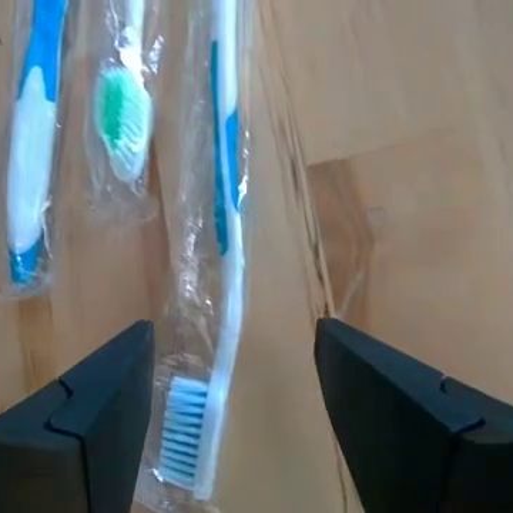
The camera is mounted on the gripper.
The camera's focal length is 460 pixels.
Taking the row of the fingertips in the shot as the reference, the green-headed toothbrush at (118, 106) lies above it.
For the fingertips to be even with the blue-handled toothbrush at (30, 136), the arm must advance 5.6 centimeters.
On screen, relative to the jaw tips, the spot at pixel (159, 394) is lower.
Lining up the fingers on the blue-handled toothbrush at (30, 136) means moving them 6.5 centimeters to the left and 4.0 centimeters up.
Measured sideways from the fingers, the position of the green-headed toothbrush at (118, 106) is 3.4 centimeters to the left.
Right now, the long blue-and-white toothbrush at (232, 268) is 2.6 centimeters from the gripper tips.
